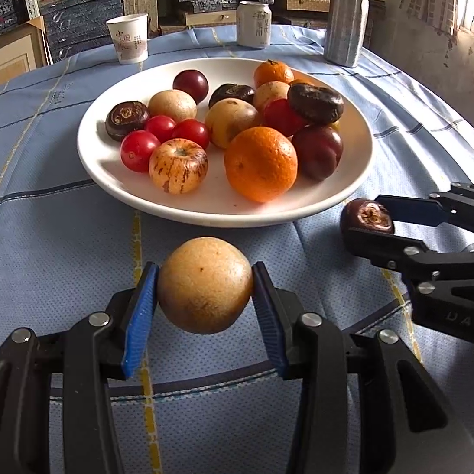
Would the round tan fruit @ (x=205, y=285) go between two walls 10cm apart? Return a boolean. True
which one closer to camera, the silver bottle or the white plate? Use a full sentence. The silver bottle and the white plate differ in depth, and the closer of them is the white plate.
